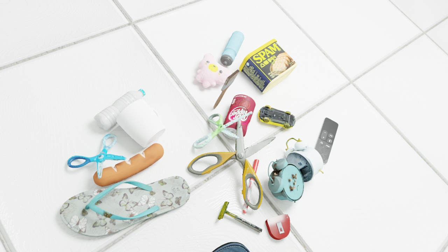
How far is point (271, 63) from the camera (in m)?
0.898
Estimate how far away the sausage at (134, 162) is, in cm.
71.7
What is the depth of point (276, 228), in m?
0.739
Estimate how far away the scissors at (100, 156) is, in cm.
70.4
